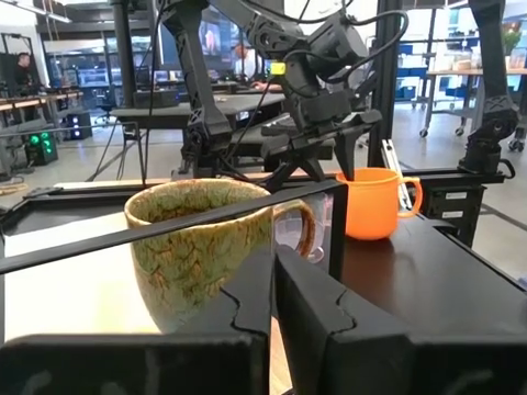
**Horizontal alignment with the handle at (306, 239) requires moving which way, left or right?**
Right

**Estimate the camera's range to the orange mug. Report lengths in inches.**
18.7 inches

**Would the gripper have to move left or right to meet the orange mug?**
Right

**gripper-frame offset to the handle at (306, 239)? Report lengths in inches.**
1.7 inches to the right, 2.8 inches down, 6.3 inches forward

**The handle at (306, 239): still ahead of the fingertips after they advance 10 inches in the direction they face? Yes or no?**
No

